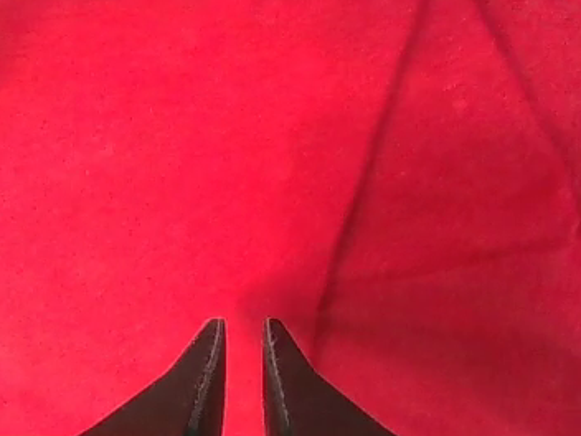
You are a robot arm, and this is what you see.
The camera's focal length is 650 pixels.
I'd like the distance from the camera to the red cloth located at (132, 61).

Estimated at 0.148 m.

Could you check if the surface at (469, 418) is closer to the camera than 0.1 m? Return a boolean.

false

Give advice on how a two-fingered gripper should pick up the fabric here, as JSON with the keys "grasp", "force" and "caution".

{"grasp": "pinch a raised fold between the two fingertips", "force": "light but firm enough to stop the fabric slipping", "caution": "lift slowly and avoid dragging or snagging the material"}

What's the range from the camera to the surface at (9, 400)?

Depth: 0.219 m.

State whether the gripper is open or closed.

The gripper is slightly open, with a narrow gap between its fingertips.

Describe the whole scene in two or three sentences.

Red fabric fills the view, fairly smooth on the left and creased with darker folds and shadows on the right. Two dark gripper fingers reach in from the bottom edge. No other objects are plainly visible.

